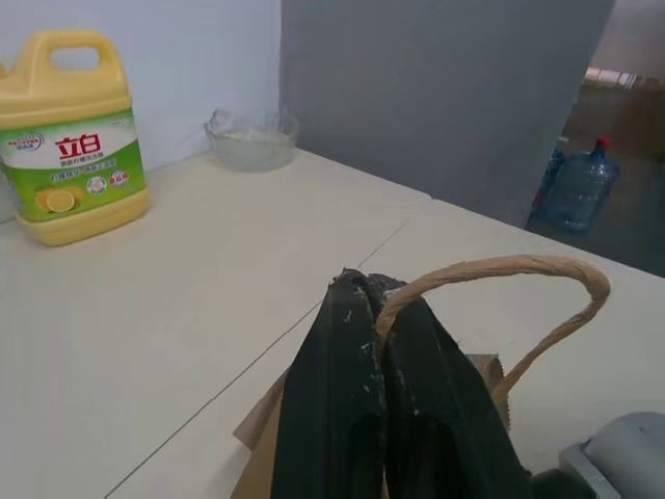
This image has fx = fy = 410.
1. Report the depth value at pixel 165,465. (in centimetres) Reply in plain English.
Pixel 165,465 sits 29.0 centimetres from the camera.
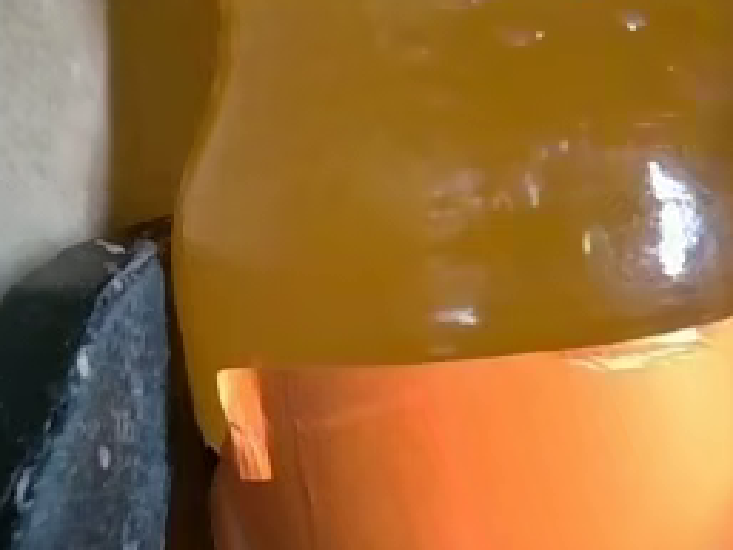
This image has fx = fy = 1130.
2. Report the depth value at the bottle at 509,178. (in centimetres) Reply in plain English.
The bottle at 509,178 sits 7.8 centimetres from the camera.
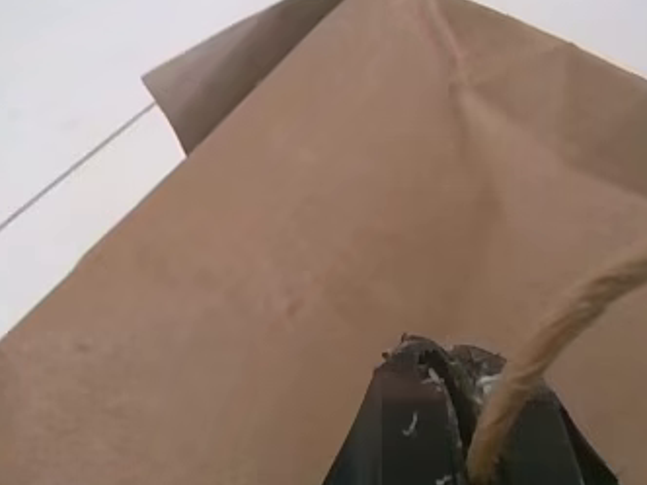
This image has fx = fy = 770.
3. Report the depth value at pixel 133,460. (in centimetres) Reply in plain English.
Pixel 133,460 sits 10.8 centimetres from the camera.
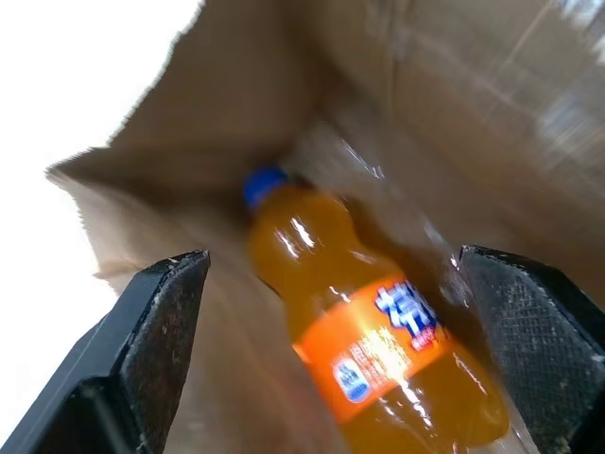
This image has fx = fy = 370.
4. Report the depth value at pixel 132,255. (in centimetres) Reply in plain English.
Pixel 132,255 sits 11.2 centimetres from the camera.
